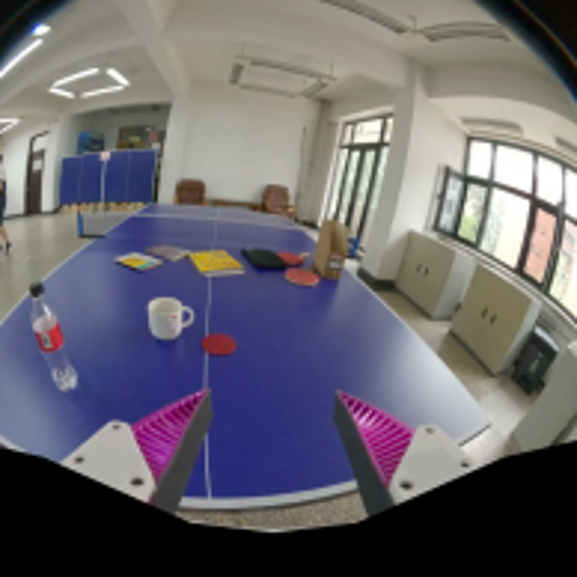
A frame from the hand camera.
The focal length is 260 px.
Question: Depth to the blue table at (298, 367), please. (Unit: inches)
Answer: About 24.8 in

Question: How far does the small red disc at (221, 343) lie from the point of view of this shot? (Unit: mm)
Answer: About 649 mm

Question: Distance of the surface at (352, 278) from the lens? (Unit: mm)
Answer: About 1356 mm

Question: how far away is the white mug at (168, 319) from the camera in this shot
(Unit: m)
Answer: About 0.575 m

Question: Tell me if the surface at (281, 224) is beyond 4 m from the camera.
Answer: No

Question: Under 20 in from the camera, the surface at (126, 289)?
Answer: No

